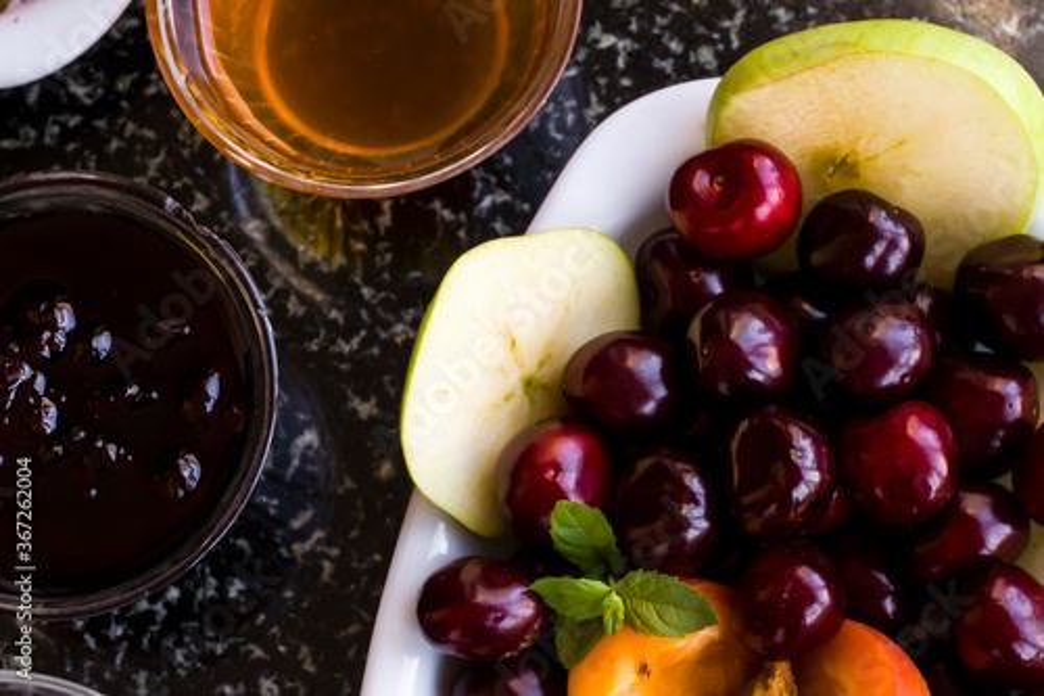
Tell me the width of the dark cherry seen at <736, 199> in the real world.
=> 2.5 cm
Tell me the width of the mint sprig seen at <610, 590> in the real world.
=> 3.0 cm
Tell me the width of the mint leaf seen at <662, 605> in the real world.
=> 1.1 cm
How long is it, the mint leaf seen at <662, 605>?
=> 1.9 cm
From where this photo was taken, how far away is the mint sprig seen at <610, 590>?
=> 34.4 cm
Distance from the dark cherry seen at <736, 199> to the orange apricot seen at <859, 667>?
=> 8.8 cm
